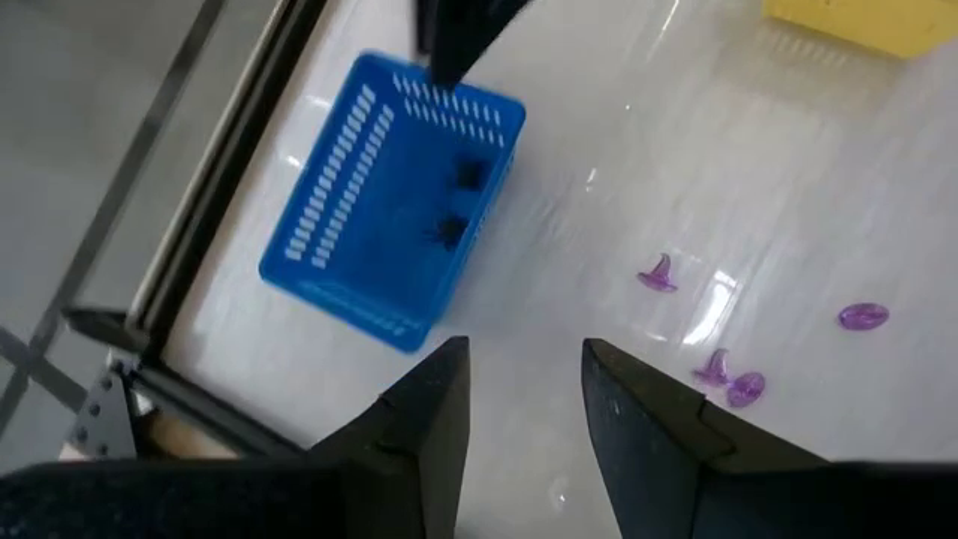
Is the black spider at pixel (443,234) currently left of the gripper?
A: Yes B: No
A

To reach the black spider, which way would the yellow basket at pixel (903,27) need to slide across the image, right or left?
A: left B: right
A

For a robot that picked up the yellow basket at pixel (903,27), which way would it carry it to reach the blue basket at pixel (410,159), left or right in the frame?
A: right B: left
B

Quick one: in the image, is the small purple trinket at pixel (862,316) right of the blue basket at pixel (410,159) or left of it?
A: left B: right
B

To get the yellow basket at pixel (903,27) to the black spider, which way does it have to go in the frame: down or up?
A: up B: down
B

